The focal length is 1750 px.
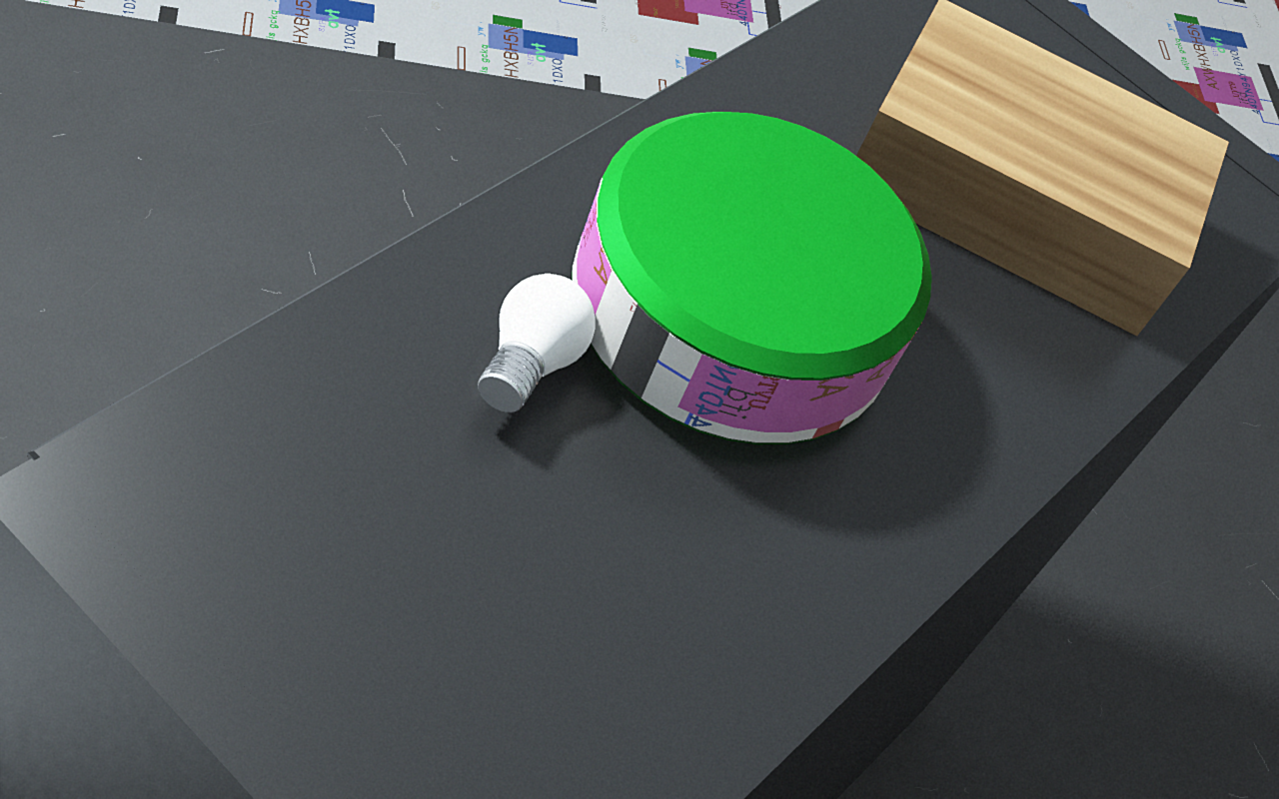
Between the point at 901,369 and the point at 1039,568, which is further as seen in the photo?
the point at 1039,568

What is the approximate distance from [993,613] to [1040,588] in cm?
21.5

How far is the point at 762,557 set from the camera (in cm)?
40.5

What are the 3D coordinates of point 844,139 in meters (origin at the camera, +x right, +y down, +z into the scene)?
(0.059, -0.075, 0.501)

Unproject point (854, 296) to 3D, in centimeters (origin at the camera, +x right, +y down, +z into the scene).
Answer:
(5.1, -2.4, 41.4)

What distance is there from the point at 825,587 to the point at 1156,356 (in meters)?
0.136

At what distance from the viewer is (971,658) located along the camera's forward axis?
0.815m

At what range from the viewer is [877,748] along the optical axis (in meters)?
0.706

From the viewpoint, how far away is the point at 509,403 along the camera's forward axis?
0.400 metres

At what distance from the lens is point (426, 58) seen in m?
2.227

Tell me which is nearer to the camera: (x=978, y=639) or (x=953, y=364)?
(x=953, y=364)

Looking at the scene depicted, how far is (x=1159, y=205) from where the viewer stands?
18.62 inches

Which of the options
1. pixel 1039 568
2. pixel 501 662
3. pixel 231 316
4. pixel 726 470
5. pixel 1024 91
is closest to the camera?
pixel 501 662

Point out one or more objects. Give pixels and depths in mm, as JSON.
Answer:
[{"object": "bulb", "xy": [537, 338], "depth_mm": 403}, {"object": "can", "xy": [750, 277], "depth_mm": 409}]

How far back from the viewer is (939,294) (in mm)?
473

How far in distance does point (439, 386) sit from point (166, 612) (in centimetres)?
8.6

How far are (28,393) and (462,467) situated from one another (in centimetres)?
43.6

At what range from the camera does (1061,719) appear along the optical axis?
31.81 inches
